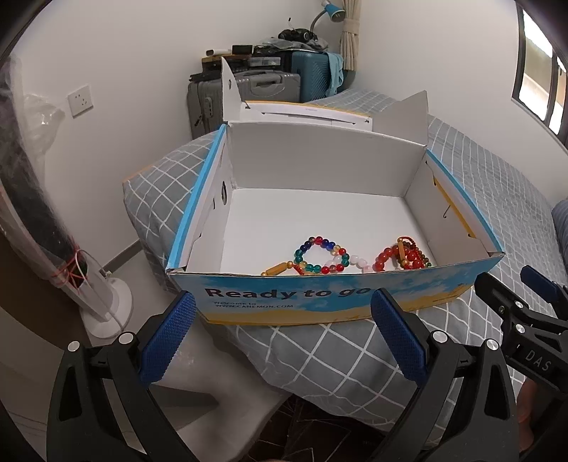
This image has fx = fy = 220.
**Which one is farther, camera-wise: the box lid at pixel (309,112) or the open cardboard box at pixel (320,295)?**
The box lid.

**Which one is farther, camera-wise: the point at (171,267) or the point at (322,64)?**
The point at (322,64).

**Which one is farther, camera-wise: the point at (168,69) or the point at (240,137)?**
The point at (168,69).

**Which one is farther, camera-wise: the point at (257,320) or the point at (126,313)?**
The point at (126,313).

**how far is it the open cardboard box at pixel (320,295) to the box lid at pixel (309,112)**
486 mm.

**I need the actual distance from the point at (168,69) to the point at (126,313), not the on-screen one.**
1009 mm.

